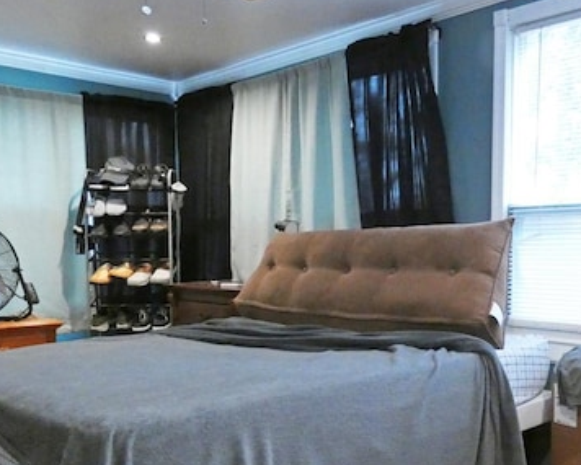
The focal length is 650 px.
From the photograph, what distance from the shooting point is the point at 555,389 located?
240 cm

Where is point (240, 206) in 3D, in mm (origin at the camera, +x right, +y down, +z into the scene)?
(-320, -164, 4391)

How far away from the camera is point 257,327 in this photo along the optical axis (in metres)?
2.70

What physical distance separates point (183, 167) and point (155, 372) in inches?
126

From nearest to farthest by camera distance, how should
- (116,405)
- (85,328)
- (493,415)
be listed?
(116,405), (493,415), (85,328)

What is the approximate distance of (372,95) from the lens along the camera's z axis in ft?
11.3

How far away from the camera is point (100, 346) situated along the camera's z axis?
7.87 ft

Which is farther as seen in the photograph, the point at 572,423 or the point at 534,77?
the point at 534,77

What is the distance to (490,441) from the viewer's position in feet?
6.68

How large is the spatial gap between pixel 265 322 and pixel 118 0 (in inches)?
67.6

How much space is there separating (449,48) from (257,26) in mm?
1083

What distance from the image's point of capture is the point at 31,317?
379 cm

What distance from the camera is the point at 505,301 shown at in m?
2.43

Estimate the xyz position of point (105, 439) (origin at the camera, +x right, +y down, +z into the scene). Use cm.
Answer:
(-37, 42, 131)

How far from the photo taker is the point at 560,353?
8.67 feet

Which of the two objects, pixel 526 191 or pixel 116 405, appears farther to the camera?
pixel 526 191

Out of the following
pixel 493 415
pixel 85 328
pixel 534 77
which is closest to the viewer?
pixel 493 415

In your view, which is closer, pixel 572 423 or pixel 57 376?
pixel 57 376

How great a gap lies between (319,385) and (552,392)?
1.28 meters

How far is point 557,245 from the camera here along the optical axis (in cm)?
281

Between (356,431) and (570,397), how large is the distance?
3.47 feet

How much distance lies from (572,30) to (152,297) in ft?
9.85

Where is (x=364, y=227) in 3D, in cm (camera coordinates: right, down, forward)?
(41, -2, 350)
